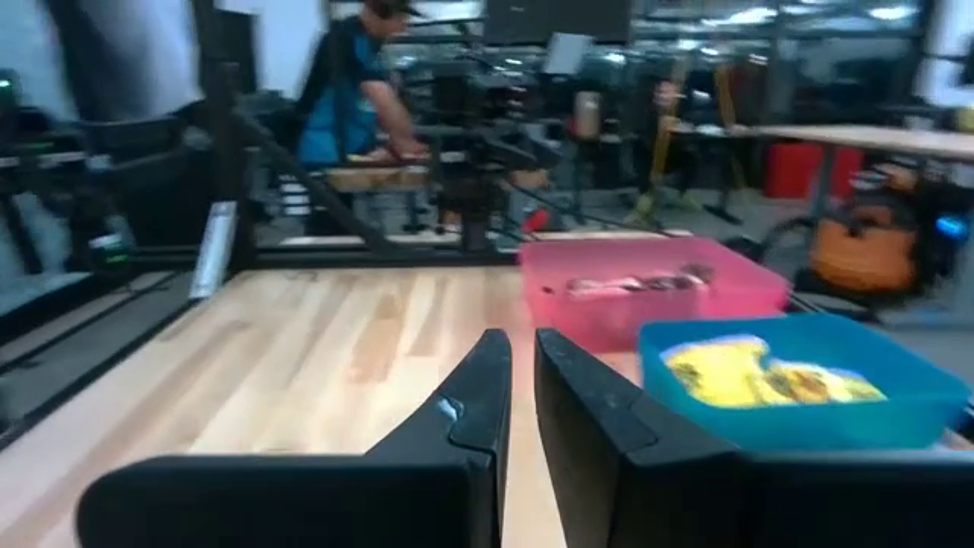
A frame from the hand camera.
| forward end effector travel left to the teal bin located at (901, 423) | 6.4 in |
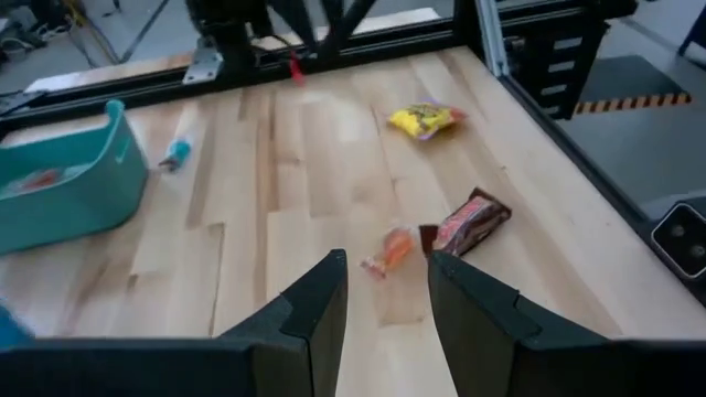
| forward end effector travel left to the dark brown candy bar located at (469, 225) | 6.9 in |
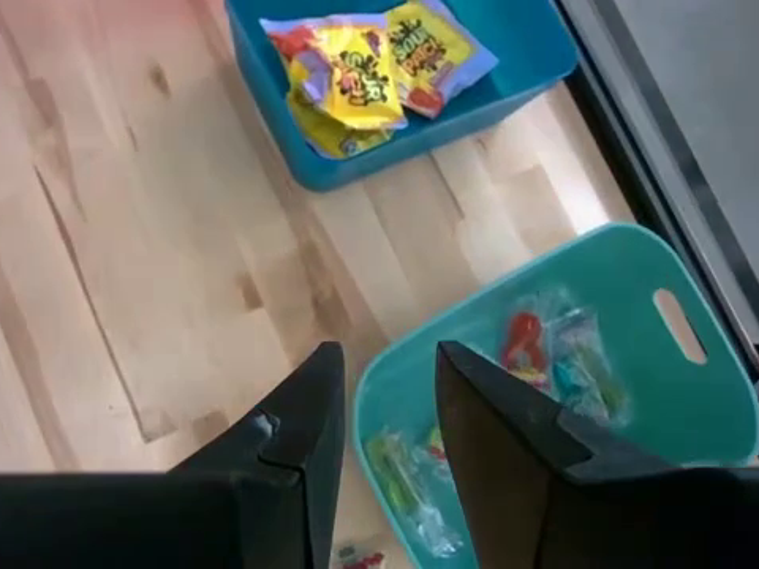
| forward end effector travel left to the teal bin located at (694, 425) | 5.9 in |
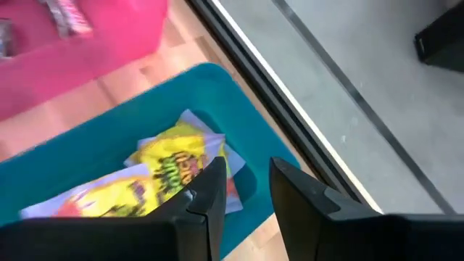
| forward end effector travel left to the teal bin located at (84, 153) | 2.7 in |
